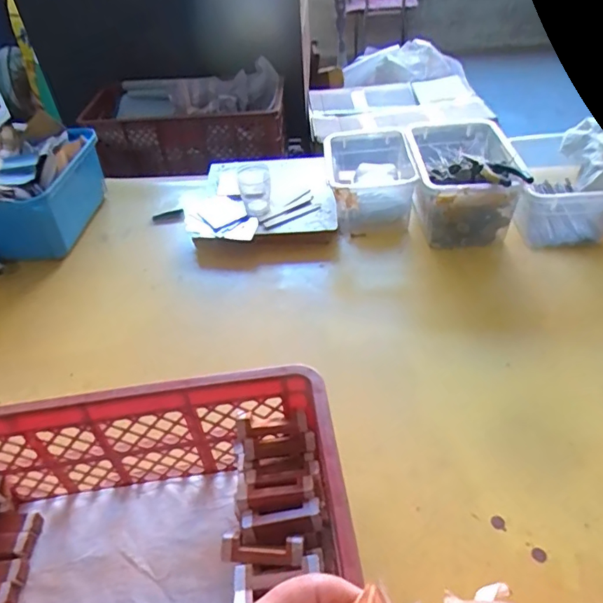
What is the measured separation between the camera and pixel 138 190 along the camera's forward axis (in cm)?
118.9

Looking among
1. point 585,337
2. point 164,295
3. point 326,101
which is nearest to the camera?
point 585,337

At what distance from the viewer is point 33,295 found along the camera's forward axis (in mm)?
925

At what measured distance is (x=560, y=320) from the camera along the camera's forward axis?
80.1 centimetres

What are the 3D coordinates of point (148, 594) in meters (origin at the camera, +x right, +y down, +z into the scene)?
(-0.164, 0.314, 0.533)

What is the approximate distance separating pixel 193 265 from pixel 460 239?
1.671 ft

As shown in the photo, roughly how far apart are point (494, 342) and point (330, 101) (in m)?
1.441

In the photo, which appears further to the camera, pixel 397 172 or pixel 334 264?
pixel 397 172

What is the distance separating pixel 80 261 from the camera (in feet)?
3.267

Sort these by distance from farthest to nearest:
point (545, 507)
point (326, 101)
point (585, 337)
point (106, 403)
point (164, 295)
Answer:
point (326, 101) > point (164, 295) > point (585, 337) > point (545, 507) > point (106, 403)

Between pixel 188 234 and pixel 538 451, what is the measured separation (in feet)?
2.328

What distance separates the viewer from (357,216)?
3.213 ft

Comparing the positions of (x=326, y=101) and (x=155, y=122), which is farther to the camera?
(x=326, y=101)

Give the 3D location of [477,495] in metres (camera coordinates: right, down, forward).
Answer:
(0.214, 0.236, 0.606)

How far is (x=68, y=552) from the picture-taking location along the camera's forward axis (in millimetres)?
571

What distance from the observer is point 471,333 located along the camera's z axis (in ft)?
2.640

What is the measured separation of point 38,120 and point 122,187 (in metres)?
0.219

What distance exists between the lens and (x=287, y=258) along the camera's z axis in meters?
0.974

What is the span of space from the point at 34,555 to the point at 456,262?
30.97 inches

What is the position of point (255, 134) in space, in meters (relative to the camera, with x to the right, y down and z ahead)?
(-0.142, -0.514, 1.528)

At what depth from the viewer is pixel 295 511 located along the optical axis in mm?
486

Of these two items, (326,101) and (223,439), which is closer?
(223,439)

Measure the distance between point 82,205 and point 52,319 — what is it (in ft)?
0.905
